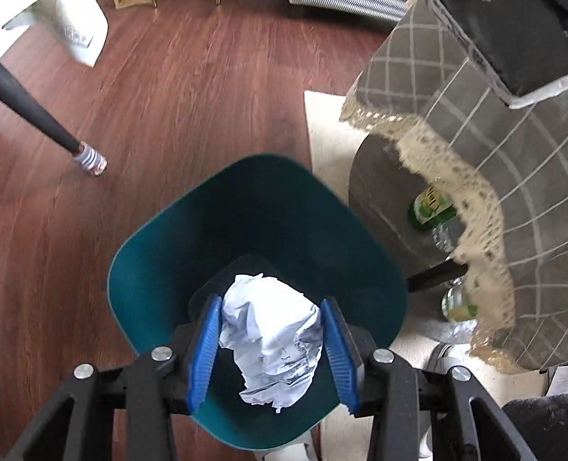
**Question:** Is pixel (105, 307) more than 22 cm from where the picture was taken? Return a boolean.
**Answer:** true

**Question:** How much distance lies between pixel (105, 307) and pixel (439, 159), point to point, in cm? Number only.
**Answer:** 56

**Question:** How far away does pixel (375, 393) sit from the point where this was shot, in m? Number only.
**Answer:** 0.06

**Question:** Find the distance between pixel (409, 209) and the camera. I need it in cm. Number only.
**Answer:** 44

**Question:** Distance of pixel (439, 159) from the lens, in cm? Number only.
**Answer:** 18

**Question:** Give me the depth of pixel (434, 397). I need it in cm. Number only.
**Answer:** 6

